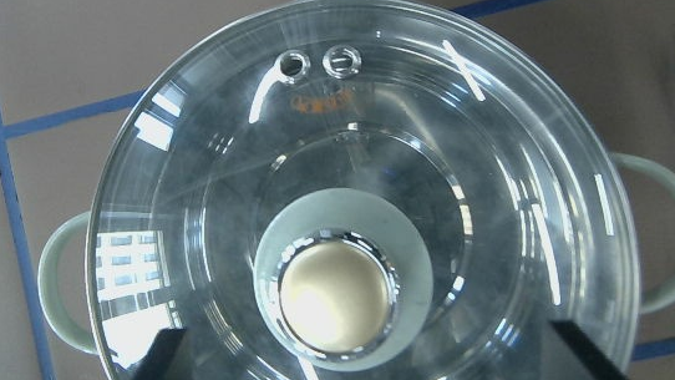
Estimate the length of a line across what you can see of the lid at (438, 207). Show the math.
True size ≈ 23.9 cm
Edge pixels: (94, 207), (627, 207)
Apparent size = 627 − 94 = 533 px
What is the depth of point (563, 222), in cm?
26.3
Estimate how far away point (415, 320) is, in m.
0.212
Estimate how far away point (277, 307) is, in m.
0.202
